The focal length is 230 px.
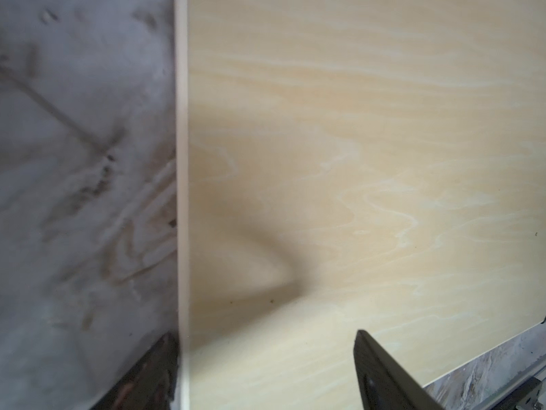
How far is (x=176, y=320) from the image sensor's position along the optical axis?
95mm

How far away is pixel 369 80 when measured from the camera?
109 millimetres

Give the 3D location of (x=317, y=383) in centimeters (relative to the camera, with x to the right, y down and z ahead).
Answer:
(2.6, 9.9, 13.4)

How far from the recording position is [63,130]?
0.07 metres

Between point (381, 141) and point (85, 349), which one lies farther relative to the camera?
point (381, 141)

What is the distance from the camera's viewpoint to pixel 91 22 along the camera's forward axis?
7.0 centimetres

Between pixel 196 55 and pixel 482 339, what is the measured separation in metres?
0.32

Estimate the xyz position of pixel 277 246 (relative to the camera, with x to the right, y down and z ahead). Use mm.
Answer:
(2, 18, 106)

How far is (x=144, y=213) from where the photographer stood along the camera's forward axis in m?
0.08

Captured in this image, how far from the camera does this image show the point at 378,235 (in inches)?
5.02

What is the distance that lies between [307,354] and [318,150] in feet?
0.34

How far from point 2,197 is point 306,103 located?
4.23 inches

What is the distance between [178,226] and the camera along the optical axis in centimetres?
8.9

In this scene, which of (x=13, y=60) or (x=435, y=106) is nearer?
(x=13, y=60)

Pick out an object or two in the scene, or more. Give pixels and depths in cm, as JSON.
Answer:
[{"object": "table", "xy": [49, 177], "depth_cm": 7.1}]

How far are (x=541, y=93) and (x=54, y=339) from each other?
1.041 feet

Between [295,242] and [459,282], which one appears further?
[459,282]

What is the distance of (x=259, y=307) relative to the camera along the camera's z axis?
0.11m
